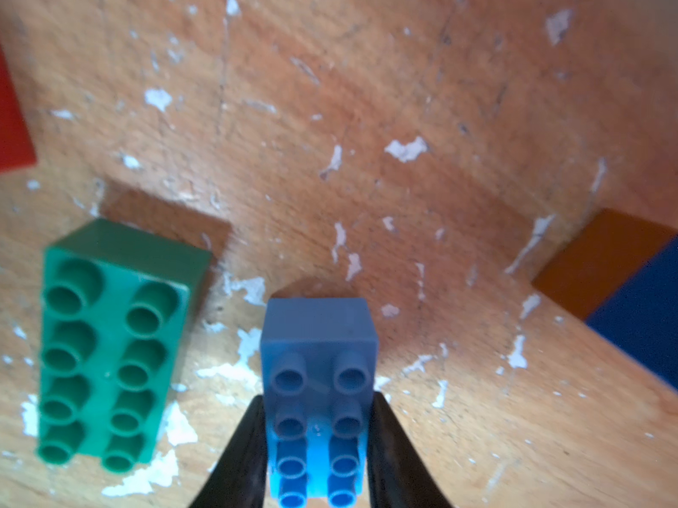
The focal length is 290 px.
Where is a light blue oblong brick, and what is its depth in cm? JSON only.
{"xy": [319, 394], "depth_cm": 8.0}
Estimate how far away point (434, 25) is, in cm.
6.8
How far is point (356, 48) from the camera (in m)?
0.07
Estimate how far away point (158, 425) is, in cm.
8.4
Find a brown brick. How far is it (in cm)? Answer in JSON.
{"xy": [600, 256], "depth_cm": 8.5}
